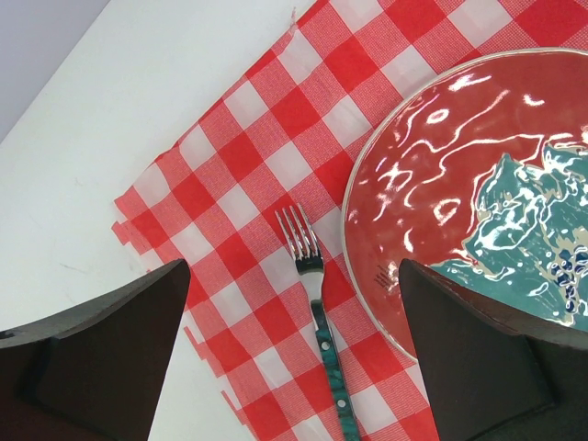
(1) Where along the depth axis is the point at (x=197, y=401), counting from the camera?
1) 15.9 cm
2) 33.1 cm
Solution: 2
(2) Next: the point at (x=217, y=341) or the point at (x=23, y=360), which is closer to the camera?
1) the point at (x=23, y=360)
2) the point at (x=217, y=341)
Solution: 1
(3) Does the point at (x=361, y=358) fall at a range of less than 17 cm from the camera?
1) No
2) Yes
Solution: 1
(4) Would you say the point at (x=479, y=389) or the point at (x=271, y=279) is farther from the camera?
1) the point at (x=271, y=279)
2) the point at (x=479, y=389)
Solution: 1
